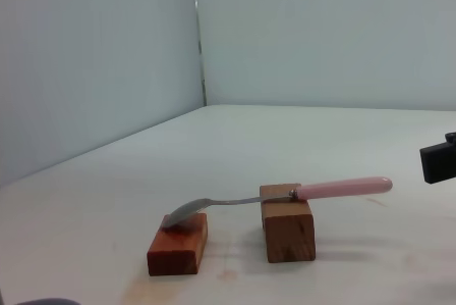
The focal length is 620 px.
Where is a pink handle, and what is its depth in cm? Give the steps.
Pixel: (367, 185)
Edges: (296, 193), (391, 183)
Size in pixels = sqrt((391 - 296)^2 + (193 - 183)^2) = 96 px
True size: about 5.8 cm
Depth = focal length * true size / size in pixels = 620 * 5.8 / 96 = 37.5 cm
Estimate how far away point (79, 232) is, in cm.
46.9
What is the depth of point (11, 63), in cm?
61.7
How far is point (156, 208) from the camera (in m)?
0.50
